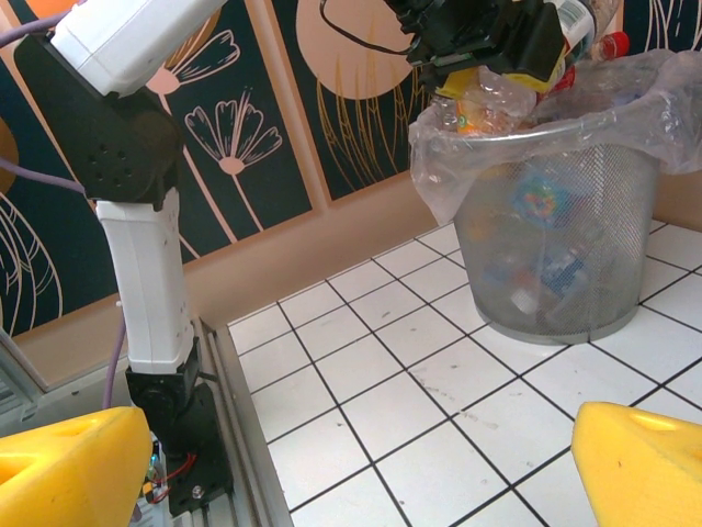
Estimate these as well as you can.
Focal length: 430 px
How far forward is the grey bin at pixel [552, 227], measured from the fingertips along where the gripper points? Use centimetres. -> Around 34.6 cm to go.
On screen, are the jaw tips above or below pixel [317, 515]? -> In the photo, the jaw tips are above pixel [317, 515].
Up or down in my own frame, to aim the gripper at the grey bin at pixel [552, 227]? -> Shift down.
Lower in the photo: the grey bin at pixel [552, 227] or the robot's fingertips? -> The robot's fingertips are lower in the photo.
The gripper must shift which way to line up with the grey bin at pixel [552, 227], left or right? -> Right, as far as I can tell.
